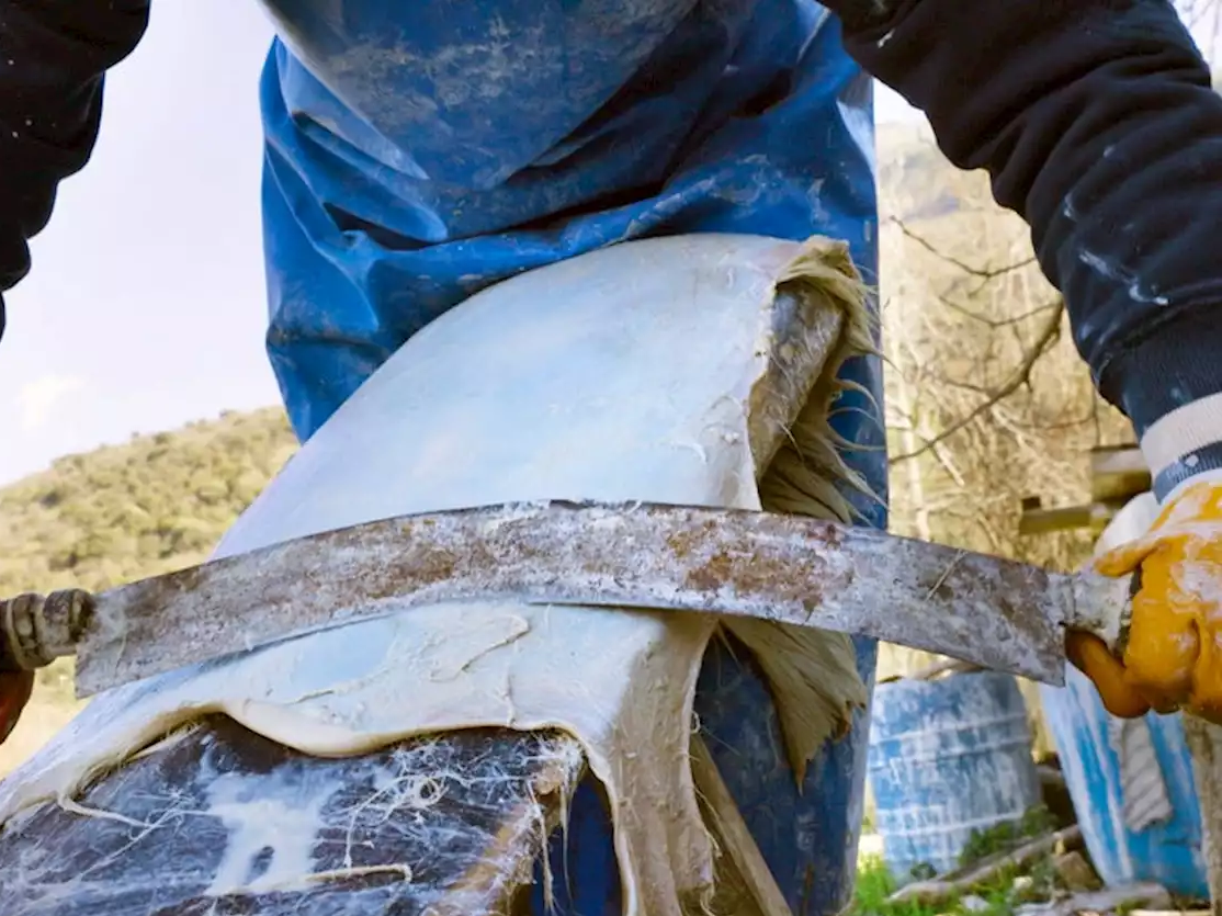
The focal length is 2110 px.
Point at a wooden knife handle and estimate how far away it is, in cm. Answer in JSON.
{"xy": [42, 628], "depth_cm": 106.7}
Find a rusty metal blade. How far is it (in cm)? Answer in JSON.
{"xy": [589, 579], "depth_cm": 102.3}
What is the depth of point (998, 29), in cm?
106.6
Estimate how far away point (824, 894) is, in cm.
121.3
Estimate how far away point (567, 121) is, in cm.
117.5
